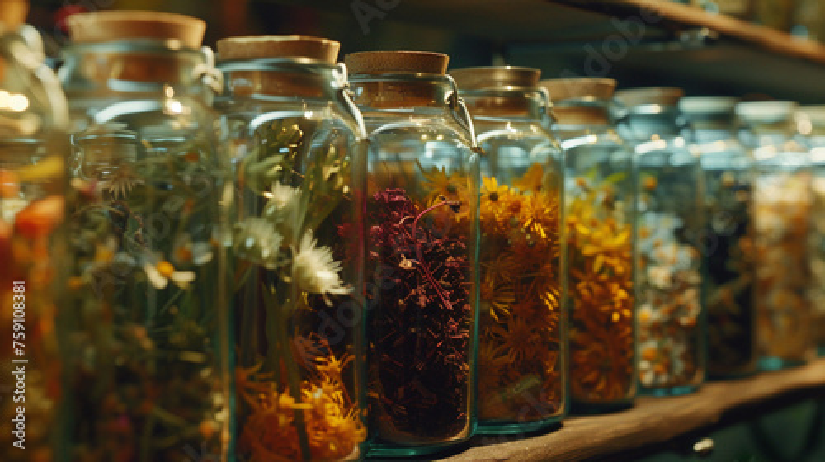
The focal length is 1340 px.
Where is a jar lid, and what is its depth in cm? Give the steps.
Pixel: (136, 27)
Endpoints: (66, 25), (205, 28)
Apparent size = √((205 − 66)² + (28 − 25)²) = 139 px
Actual size ≈ 5.2 cm
Distance = focal length × actual size ÷ apparent size = 1340 × 5.2 ÷ 139 = 50.1 cm
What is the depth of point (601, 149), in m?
0.760
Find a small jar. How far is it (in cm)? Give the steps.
Pixel: (517, 251)
Endpoints: (507, 66), (527, 429)
Apparent size = √((527 − 507)² + (429 − 66)²) = 364 px
Actual size ≈ 18.3 cm
Distance = focal length × actual size ÷ apparent size = 1340 × 18.3 ÷ 364 = 67.4 cm
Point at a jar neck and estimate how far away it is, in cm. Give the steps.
Pixel: (134, 68)
Endpoints: (60, 70), (213, 68)
Apparent size = √((213 − 60)² + (70 − 68)²) = 153 px
Actual size ≈ 5.8 cm
Distance = focal length × actual size ÷ apparent size = 1340 × 5.8 ÷ 153 = 50.8 cm
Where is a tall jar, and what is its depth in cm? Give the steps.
Pixel: (418, 253)
Endpoints: (411, 51), (424, 451)
Apparent size = √((424 − 411)² + (451 − 51)²) = 400 px
Actual size ≈ 18.5 cm
Distance = focal length × actual size ÷ apparent size = 1340 × 18.5 ÷ 400 = 62.0 cm
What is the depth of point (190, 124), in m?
0.521
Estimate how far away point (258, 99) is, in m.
0.557
